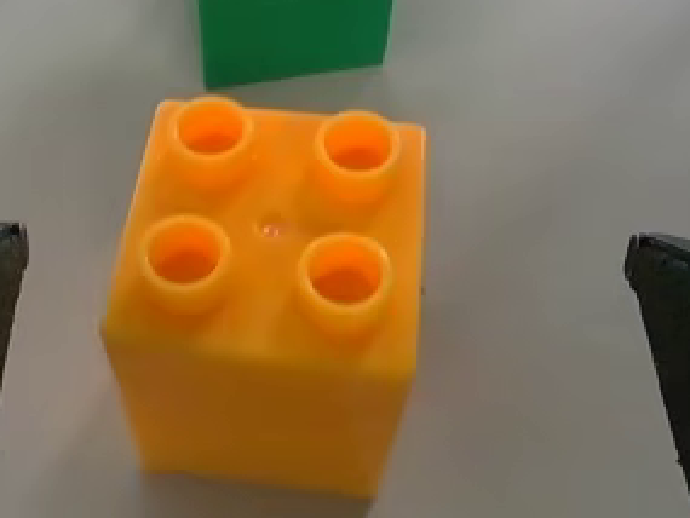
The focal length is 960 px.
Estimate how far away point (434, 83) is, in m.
0.167
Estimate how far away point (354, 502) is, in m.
0.122
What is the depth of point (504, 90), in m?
0.165
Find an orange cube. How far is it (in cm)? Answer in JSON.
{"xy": [257, 332], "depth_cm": 10.0}
